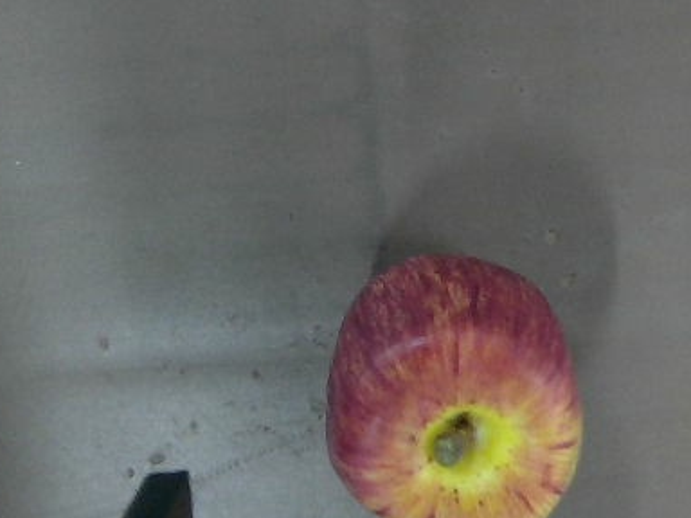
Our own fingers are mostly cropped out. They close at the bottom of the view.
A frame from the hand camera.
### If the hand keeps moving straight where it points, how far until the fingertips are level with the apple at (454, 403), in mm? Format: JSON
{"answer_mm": 25}

